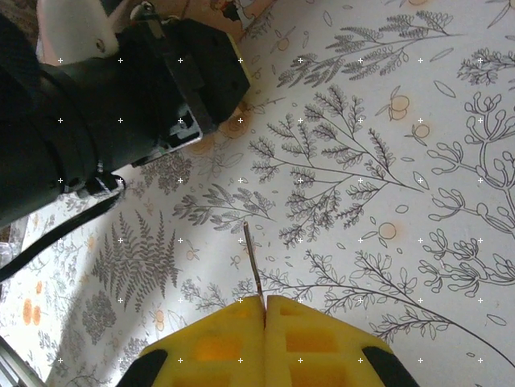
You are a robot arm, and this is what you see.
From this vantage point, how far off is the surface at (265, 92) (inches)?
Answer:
~9.1 inches.
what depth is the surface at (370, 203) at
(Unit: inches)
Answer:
~6.9 inches.
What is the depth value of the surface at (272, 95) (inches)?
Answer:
~8.9 inches.
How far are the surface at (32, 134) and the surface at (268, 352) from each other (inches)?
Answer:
~4.6 inches.
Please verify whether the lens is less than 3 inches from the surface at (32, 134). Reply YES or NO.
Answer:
NO.
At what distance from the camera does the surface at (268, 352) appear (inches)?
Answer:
~2.5 inches.
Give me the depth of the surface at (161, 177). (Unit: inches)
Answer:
~11.8 inches.
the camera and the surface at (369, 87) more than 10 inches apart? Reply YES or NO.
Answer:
NO.
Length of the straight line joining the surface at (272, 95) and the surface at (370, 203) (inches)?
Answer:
~4.2 inches.
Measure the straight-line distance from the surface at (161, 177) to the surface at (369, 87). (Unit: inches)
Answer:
~7.9 inches.
